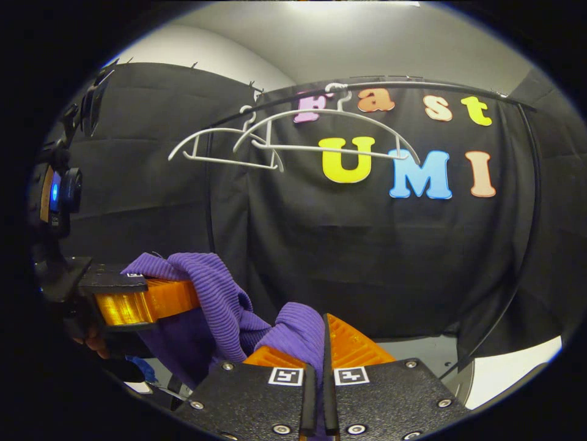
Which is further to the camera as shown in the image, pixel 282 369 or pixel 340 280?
pixel 340 280

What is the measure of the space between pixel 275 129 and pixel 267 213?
62.8cm

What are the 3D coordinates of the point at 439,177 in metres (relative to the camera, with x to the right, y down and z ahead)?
(0.737, -0.257, 0.774)

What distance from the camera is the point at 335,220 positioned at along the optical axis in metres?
1.025

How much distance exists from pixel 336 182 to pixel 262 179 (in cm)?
47.0

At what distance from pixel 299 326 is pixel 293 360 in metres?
0.029

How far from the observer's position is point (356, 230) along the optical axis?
0.980 m

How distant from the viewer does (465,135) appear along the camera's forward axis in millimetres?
666

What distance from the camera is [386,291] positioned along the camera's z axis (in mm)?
923

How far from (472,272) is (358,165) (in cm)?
95.3

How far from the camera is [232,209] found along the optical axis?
119.1 cm

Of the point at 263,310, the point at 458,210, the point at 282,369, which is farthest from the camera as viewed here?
the point at 263,310

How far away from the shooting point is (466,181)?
70.0cm

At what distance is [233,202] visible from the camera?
1.196 m

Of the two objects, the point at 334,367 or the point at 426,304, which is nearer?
the point at 334,367

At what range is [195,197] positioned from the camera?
3.194ft

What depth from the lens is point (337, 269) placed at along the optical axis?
1033mm

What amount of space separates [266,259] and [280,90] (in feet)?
4.455

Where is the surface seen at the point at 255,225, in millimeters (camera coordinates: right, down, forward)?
(-239, 36, 1207)

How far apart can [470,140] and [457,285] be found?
3.071ft

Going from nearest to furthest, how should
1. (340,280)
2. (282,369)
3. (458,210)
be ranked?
(282,369) → (458,210) → (340,280)

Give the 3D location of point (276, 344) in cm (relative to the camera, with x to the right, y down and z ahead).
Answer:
(-1.2, 8.1, 9.2)
